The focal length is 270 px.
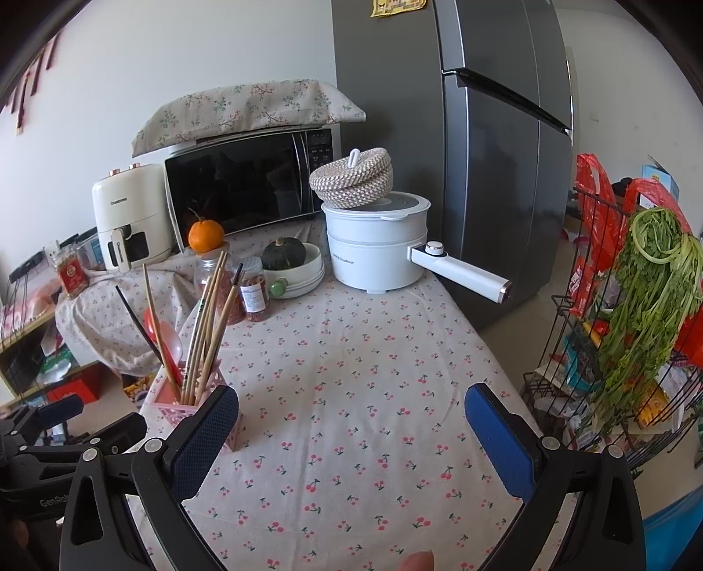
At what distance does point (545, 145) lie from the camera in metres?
0.626

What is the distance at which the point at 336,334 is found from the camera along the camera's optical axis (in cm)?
47.7

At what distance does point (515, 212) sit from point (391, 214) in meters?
0.494

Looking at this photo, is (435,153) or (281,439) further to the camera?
(435,153)

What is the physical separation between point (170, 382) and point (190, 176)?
500mm

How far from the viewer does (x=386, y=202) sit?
0.539 m

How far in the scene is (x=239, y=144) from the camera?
20.75 inches

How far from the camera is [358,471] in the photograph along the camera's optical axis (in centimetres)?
26.6

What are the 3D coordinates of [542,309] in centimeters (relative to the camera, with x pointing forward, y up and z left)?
(98.8, -0.4, -83.6)

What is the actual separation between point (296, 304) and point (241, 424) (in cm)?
29.1

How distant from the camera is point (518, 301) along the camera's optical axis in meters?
0.969

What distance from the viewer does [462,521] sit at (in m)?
0.195

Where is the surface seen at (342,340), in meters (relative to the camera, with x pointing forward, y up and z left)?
(0.463, -0.053, 0.018)

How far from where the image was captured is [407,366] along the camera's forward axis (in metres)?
0.403

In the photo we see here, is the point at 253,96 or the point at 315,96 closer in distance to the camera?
the point at 253,96

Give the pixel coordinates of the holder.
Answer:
(193, 404)

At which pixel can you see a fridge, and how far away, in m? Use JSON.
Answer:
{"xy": [497, 154], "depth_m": 0.535}

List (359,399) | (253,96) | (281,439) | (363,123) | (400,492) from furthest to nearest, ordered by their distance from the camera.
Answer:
(363,123) > (253,96) > (359,399) > (281,439) > (400,492)

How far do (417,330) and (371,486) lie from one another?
286mm
